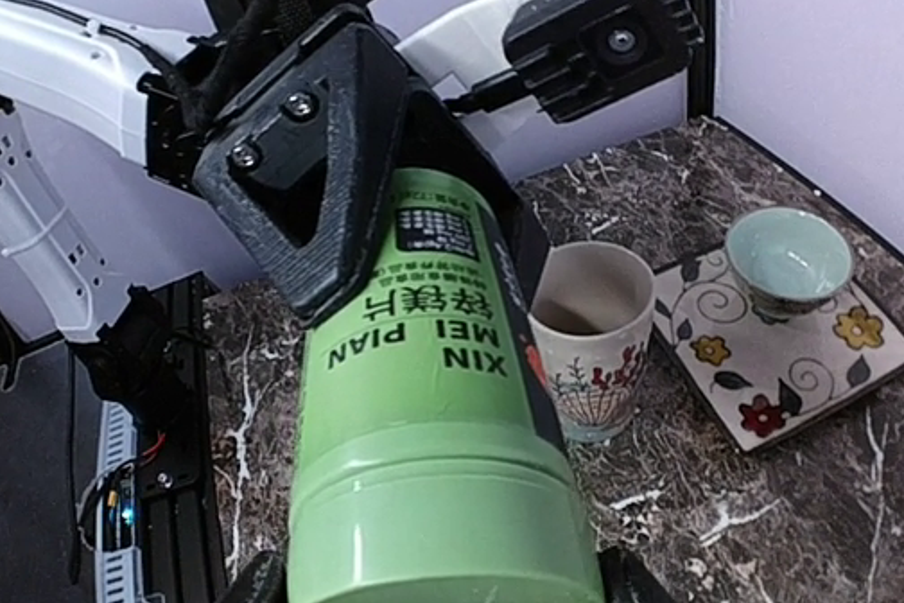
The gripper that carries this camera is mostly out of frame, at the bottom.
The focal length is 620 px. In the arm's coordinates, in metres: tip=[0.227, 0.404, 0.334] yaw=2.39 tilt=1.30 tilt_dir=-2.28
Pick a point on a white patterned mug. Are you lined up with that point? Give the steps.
White patterned mug: pixel (592, 309)
Spot straight below the gripper: (444, 582)
Error right in the image ≈ 0.075 m
Error up in the image ≈ 0.286 m
Image right, in the arm's axes = (cos(yaw), sin(yaw)) = (cos(2.39), sin(2.39)) = (-0.731, 0.683)
Image up, in the arm's axes = (-sin(yaw), cos(yaw)) = (-0.683, -0.731)
Move = error right × image right + error up × image up = 0.075 × (-0.731, 0.683) + 0.286 × (-0.683, -0.731) = (-0.250, -0.158) m
Target = tip + move = (0.227, 0.404) + (-0.250, -0.158) = (-0.023, 0.246) m
Distance to move = √((-0.250)² + (-0.158)²) = 0.296 m
Lined up (within 0.02 m)? 0.296 ≥ 0.02, so no
